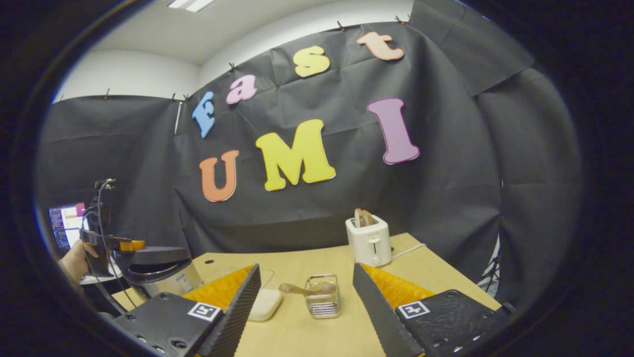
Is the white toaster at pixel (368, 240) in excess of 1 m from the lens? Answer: No.
